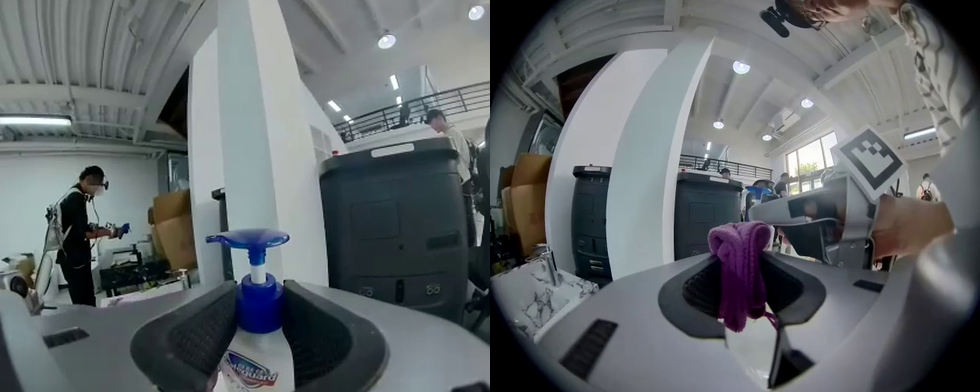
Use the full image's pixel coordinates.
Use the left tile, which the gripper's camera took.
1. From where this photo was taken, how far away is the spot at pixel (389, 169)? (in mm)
446mm
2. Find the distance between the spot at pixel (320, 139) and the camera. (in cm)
223.0cm
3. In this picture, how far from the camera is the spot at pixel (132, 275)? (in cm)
110.2cm
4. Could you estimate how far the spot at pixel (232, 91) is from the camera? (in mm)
521mm
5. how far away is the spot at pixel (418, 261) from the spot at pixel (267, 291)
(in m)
0.615m
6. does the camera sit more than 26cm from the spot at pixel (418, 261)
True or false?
true
